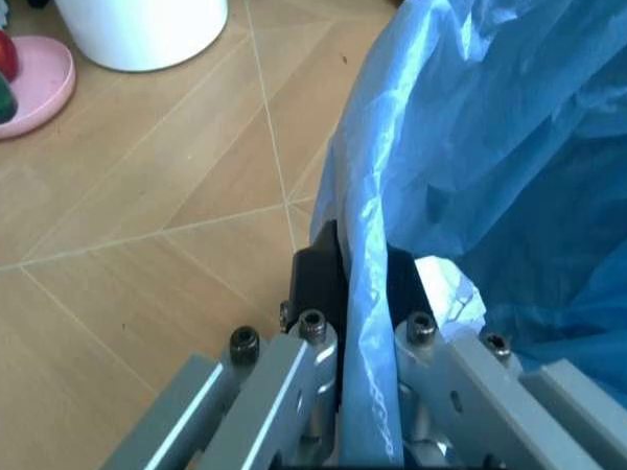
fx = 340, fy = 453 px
(1) Given the point at 172,311 and the point at 248,18, return the one farther from the camera.
Solution: the point at 248,18
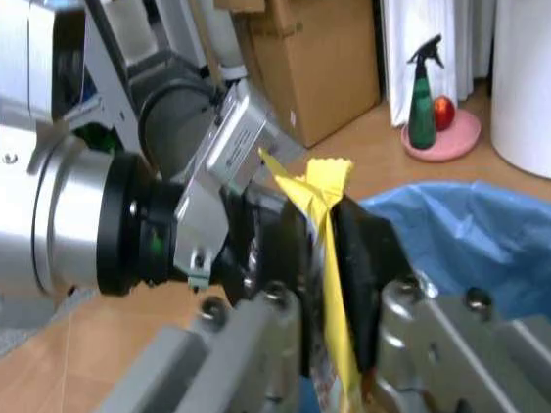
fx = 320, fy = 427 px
(2) Given the point at 480,50 and the point at 201,59, return the one farther from the camera.
Solution: the point at 201,59
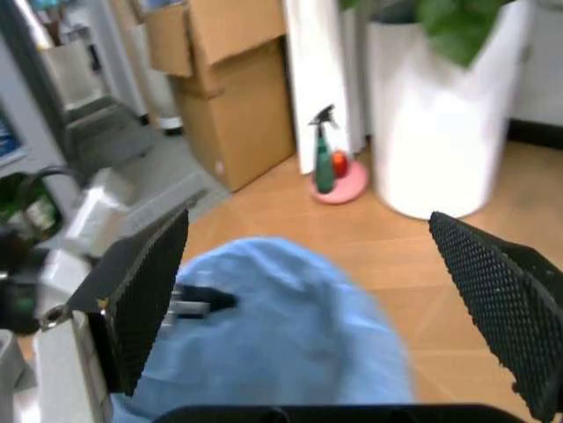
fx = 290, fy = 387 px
(3) Given the point at 323,230 and the point at 152,132, return the one farther from the camera.
Solution: the point at 152,132
